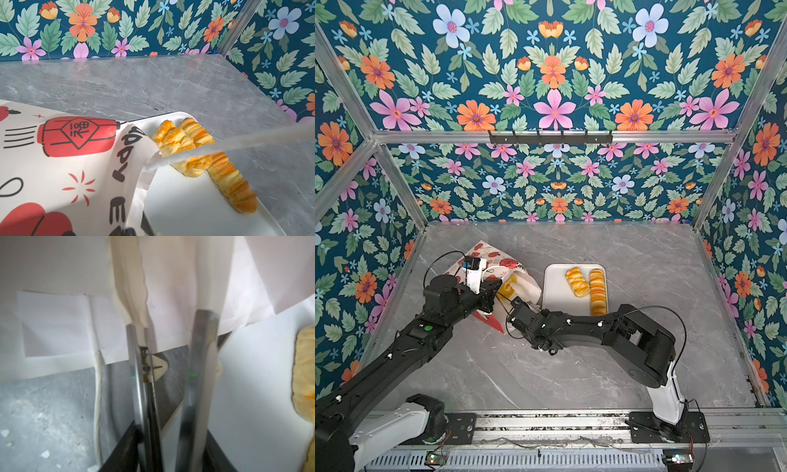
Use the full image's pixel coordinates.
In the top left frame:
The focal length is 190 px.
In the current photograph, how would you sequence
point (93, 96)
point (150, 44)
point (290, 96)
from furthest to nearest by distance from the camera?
1. point (290, 96)
2. point (150, 44)
3. point (93, 96)

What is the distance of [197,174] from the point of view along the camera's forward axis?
14.00 inches

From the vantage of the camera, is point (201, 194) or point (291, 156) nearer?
point (201, 194)

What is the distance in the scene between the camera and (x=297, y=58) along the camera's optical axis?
2.341ft

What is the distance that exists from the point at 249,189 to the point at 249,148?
0.508 ft

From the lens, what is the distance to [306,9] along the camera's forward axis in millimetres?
678

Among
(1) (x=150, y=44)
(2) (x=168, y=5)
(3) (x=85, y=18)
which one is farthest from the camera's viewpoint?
(1) (x=150, y=44)

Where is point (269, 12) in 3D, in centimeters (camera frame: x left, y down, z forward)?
(-36.6, -33.1, 74.9)

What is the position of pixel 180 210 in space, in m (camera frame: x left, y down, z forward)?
(-0.035, 0.142, 0.320)

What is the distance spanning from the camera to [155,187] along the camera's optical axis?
328 millimetres

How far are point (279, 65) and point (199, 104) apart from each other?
0.388m

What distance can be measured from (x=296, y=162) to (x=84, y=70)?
0.567m

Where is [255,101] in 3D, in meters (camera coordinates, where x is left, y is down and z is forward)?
(-0.300, -0.047, 0.678)

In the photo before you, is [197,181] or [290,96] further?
[290,96]

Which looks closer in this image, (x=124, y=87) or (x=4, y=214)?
(x=4, y=214)

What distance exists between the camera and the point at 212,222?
330 millimetres

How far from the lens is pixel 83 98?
40.2 cm

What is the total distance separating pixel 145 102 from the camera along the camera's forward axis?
18.55 inches

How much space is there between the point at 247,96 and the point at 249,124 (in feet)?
0.451

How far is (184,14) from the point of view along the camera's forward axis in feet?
2.099

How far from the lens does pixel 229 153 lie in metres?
0.465

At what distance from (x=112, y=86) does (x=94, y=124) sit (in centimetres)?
33.7

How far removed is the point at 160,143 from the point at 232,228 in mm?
177
